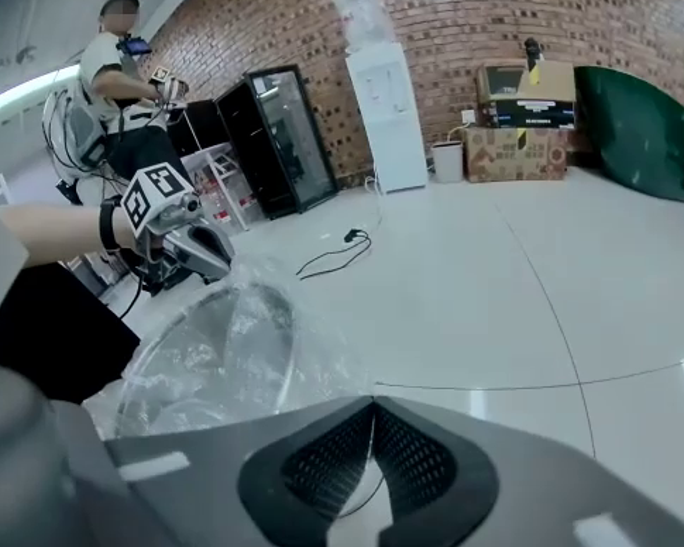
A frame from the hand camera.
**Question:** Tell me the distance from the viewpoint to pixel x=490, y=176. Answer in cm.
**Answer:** 102.8

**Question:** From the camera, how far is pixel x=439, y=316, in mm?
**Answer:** 468

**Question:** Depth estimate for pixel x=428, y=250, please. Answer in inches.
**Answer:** 27.6

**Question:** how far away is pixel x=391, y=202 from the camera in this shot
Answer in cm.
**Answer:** 119.0

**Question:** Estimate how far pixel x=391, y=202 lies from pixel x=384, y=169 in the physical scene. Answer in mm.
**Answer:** 240

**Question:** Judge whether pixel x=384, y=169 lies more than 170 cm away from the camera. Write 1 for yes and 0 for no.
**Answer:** 0

